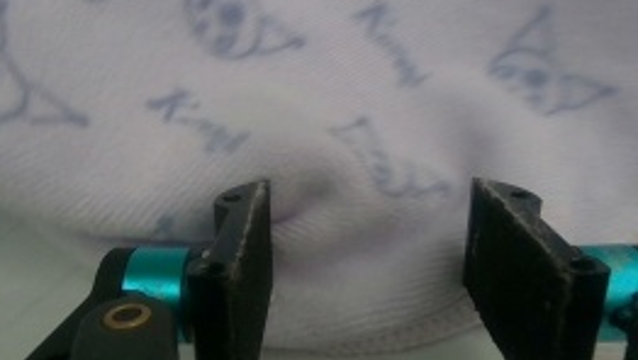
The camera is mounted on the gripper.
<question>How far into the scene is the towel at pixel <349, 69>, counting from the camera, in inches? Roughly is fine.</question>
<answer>5 inches</answer>
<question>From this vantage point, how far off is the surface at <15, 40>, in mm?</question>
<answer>113 millimeters</answer>
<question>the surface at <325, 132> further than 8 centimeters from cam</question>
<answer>yes</answer>
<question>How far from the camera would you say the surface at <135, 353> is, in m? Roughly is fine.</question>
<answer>0.06 meters</answer>
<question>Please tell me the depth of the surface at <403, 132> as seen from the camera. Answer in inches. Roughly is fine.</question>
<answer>4 inches</answer>
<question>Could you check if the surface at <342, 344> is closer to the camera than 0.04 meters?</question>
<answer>no</answer>
